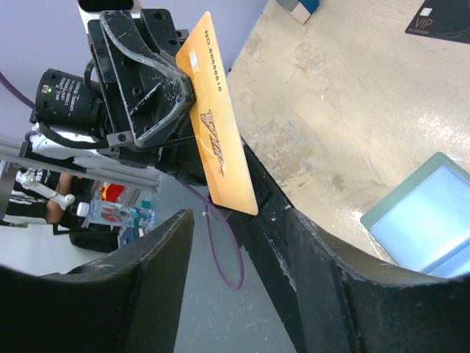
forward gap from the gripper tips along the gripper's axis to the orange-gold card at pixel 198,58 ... 4.5 centimetres
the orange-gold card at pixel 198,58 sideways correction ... Left: 1.8 centimetres
